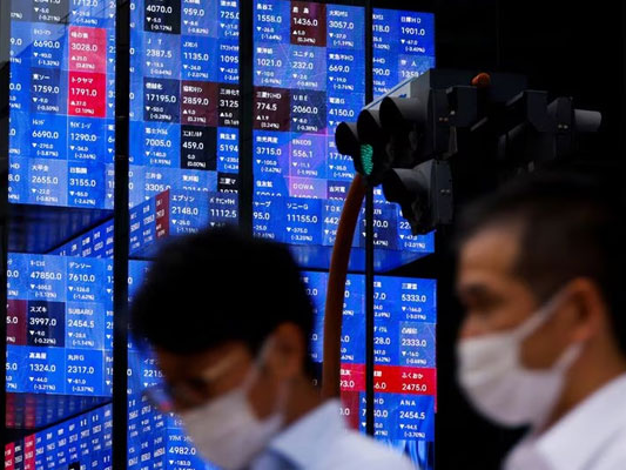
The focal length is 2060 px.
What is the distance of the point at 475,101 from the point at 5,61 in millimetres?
6184

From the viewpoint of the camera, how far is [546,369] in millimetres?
2611

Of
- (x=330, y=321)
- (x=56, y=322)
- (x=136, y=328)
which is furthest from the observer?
(x=56, y=322)

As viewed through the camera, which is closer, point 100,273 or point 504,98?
point 504,98

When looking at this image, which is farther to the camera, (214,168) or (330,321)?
(214,168)

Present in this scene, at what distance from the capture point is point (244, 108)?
13711 mm

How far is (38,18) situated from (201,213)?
64.4 inches

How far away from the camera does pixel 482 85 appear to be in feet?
25.0

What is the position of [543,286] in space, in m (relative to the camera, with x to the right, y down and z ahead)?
(0.29, 0.06, 2.60)

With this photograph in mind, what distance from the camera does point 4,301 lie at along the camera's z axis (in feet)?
42.5

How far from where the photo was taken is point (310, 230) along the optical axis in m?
13.7

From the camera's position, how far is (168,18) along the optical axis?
1362 centimetres

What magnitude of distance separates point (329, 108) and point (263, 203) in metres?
0.80

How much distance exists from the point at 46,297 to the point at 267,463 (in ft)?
33.0

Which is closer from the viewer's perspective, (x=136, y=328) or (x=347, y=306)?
(x=136, y=328)

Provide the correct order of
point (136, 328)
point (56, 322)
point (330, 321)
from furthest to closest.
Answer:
point (56, 322), point (330, 321), point (136, 328)

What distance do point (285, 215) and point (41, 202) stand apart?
64.9 inches

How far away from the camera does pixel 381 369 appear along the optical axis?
1362 cm

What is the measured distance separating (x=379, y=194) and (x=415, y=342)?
40.0 inches

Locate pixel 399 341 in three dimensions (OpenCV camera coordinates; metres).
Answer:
(0.58, 0.71, 13.73)

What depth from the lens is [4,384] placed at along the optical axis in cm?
1287

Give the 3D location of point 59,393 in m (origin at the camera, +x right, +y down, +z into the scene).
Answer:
(-1.58, 0.99, 12.89)

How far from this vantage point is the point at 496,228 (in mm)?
2652
